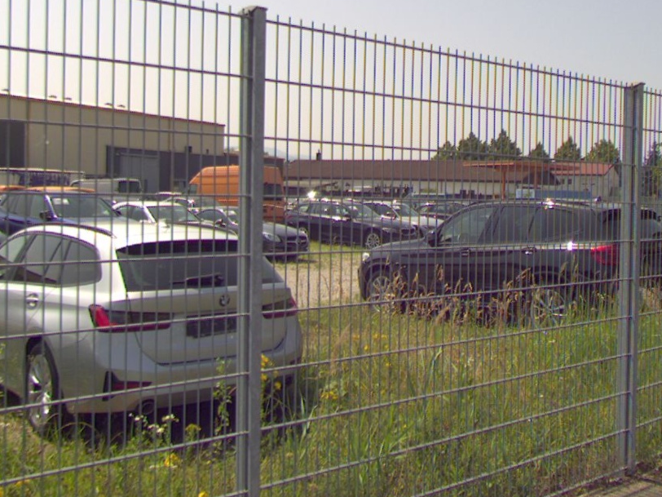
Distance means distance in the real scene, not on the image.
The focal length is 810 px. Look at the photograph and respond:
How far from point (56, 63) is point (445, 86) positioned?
164cm

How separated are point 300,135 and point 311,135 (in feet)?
0.38

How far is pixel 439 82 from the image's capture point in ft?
11.0

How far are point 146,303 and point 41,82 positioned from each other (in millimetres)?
3065

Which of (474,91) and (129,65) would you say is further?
(474,91)

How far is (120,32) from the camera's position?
249 cm

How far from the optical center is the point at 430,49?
10.8 feet

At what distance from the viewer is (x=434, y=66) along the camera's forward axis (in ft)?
11.0

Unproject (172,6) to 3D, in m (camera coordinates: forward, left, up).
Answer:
(2.57, 0.51, 0.75)

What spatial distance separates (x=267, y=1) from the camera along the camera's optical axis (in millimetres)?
2753

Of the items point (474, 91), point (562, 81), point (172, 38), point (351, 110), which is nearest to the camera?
point (172, 38)

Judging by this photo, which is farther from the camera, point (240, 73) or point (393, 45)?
point (393, 45)

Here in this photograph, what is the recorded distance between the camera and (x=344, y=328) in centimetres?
1062

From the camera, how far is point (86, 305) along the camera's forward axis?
5388 millimetres

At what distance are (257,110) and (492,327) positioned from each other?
797 cm

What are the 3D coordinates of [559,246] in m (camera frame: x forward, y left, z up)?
(3.96, -1.13, 0.01)

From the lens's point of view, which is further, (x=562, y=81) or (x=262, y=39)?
(x=562, y=81)

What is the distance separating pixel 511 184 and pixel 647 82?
117 centimetres

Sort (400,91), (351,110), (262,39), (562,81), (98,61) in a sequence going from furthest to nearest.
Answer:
(562,81) → (400,91) → (351,110) → (262,39) → (98,61)

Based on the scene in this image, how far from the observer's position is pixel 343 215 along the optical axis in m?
2.98

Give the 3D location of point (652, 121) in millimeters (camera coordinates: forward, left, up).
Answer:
(4318, -1743, 663)

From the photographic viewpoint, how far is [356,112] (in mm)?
2972

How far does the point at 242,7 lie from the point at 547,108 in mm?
1688
